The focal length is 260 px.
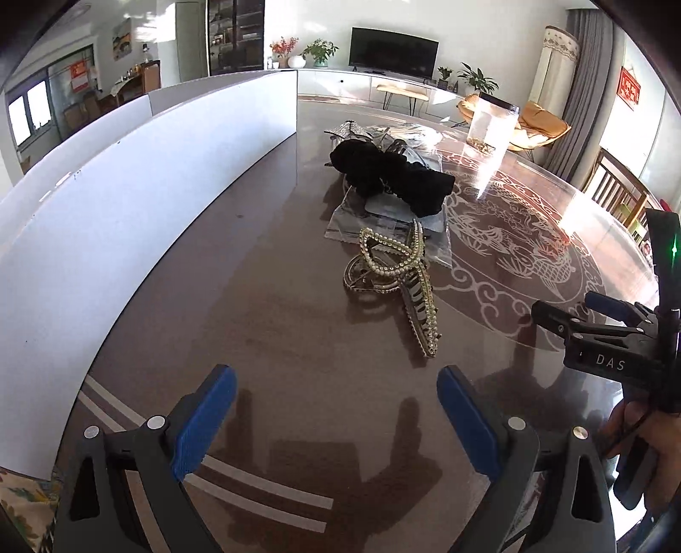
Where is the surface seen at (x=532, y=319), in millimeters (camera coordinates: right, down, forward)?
(156, 19, 162)

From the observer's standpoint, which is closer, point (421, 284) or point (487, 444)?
point (487, 444)

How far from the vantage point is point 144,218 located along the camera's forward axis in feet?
0.46

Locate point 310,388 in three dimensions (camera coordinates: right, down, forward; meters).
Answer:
(-0.012, 0.048, 0.129)

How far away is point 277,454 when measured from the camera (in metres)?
0.11

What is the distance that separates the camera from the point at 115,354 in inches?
4.89

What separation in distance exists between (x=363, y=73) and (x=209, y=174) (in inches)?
109.18

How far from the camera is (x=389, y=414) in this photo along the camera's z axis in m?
0.12

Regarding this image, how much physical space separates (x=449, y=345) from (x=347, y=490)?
10.2 centimetres

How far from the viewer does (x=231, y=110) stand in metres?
0.18

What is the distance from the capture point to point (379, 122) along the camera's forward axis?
0.40m

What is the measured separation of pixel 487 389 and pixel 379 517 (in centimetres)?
9.5

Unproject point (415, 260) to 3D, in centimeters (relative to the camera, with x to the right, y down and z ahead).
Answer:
(4.8, -2.1, 14.8)

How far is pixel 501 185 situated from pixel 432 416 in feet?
1.13

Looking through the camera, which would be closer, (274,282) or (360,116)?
(274,282)

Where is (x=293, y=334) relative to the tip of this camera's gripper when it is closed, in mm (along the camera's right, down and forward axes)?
(-23, -12, 16)

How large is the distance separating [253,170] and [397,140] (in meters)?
0.16

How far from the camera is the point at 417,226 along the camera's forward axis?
0.579 feet

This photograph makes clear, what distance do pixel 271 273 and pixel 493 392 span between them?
0.532 ft

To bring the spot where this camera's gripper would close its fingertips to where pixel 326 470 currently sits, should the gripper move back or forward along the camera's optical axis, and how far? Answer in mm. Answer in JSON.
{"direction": "back", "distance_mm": 26}

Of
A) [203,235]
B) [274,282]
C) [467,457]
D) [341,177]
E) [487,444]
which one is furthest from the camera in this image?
[341,177]

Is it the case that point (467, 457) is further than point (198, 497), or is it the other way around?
point (467, 457)

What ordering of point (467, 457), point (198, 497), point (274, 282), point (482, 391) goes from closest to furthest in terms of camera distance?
point (198, 497) → point (467, 457) → point (482, 391) → point (274, 282)

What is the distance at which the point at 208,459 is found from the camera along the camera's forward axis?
0.10 m

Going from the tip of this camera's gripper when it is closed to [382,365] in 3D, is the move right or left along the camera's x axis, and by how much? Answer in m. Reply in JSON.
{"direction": "right", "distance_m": 0.027}

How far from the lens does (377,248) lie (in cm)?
19.0

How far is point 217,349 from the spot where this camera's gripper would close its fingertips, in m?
0.07
